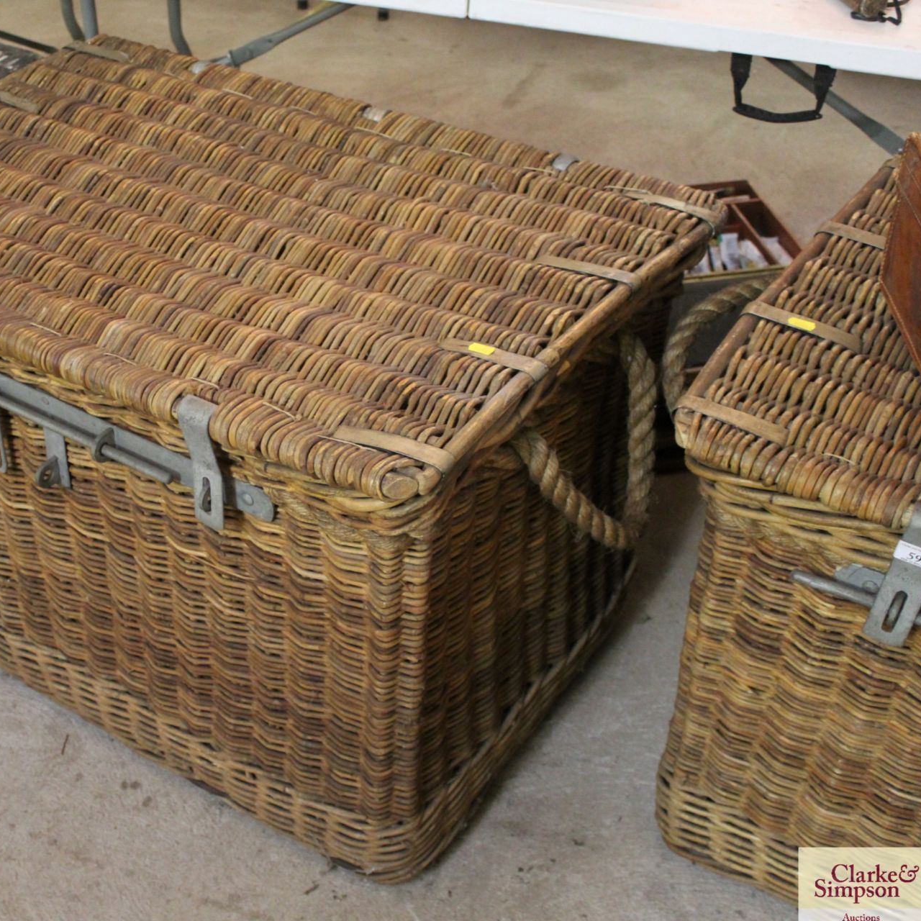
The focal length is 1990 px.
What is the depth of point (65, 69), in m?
2.834
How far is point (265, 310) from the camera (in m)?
2.316
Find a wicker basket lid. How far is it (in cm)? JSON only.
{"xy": [254, 258], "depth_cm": 240.2}
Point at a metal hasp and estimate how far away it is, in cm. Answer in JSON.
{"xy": [83, 428], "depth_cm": 236.4}
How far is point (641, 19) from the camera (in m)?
2.583
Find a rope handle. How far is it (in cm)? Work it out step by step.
Position in the image: (635, 459)
Endpoints: (578, 525), (649, 357)
Span in pixels = √((649 − 578)² + (525 − 357)²) = 182 px
Real span ≈ 22.2 cm
Depth = focal length × real span / span in pixels = 1990 × 22.2 / 182 = 242.7 cm
